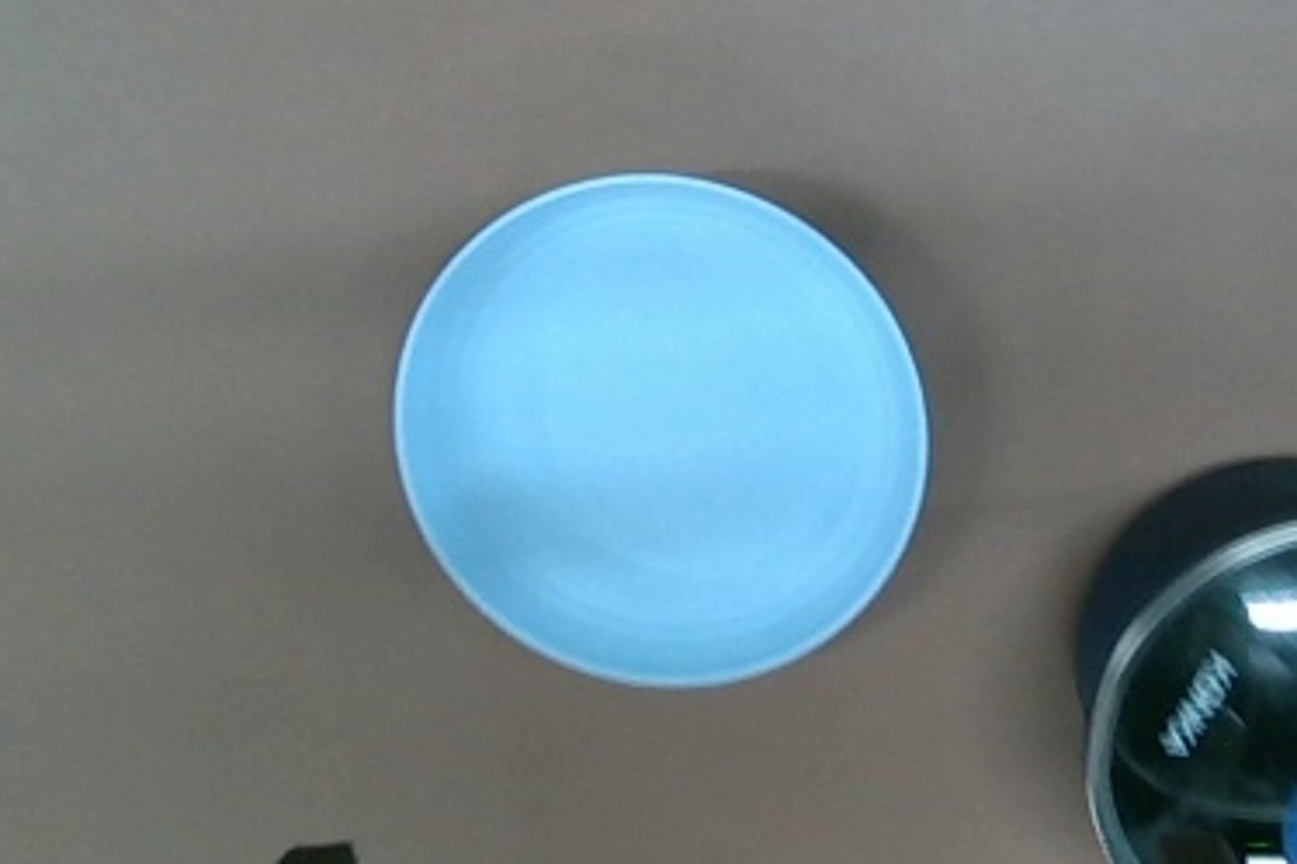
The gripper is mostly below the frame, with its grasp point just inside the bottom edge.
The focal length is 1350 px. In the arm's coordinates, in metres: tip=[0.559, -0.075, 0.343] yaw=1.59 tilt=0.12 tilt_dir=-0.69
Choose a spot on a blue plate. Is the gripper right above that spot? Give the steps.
Blue plate: at (667, 445)
Where the gripper would land: (882, 347)
Offset right in the picture ≈ -0.082 m
Offset up in the picture ≈ -0.039 m
Picture right, in the arm's axes = (cos(yaw), sin(yaw)) = (cos(1.59), sin(1.59)) = (-0.019, 1.000)
Picture up, in the arm's axes = (-sin(yaw), cos(yaw)) = (-1.000, -0.019)
Move = offset right × picture right + offset up × picture up = -0.082 × (-0.019, 1.000) + (-0.039) × (-1.000, -0.019) = (0.041, -0.081) m
Goal = tip + move = (0.559, -0.075) + (0.041, -0.081) = (0.600, -0.156) m
Distance to move = √(0.041² + (-0.081)²) = 0.091 m
Lined up (within 0.02 m)? 0.091 ≥ 0.02, so no
